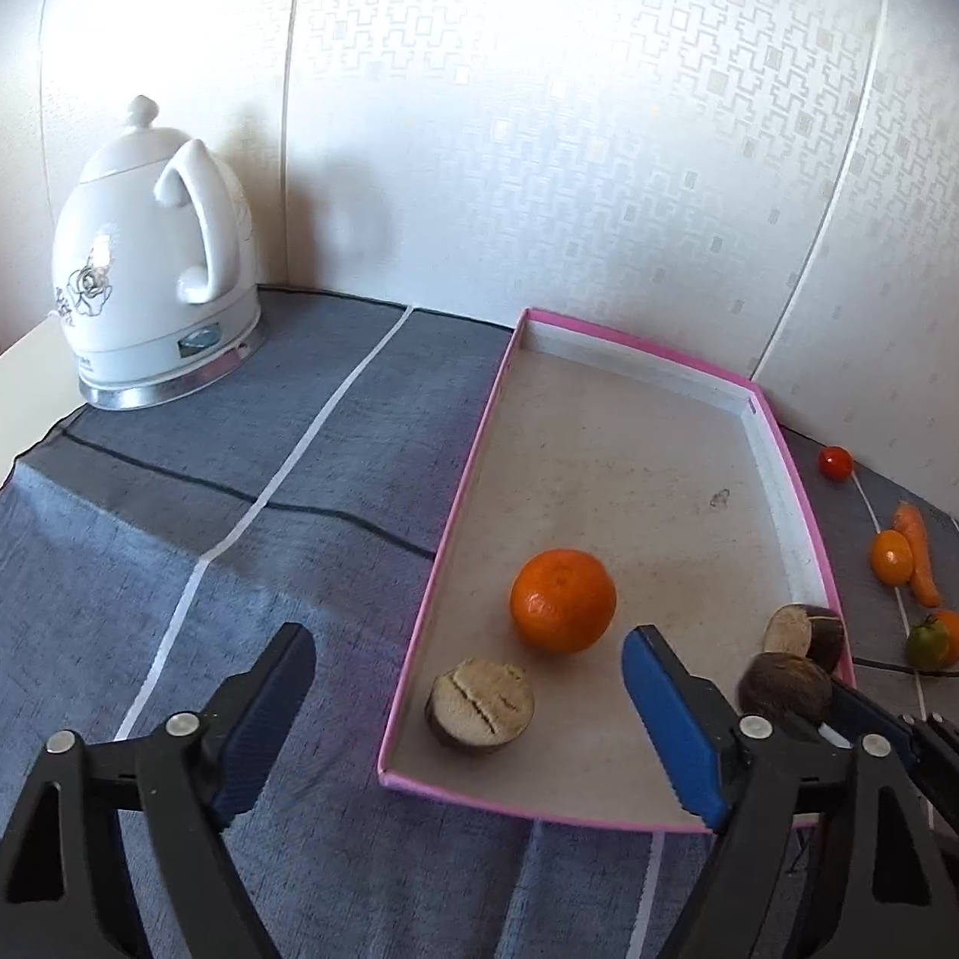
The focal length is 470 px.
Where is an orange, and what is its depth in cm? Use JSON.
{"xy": [561, 600], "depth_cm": 15.4}
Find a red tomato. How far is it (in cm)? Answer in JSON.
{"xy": [836, 463], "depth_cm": 27.4}
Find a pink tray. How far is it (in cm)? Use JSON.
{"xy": [612, 446], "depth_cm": 26.2}
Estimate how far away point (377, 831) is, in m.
0.120
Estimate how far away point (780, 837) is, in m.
0.041
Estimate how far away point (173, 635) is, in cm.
15.1
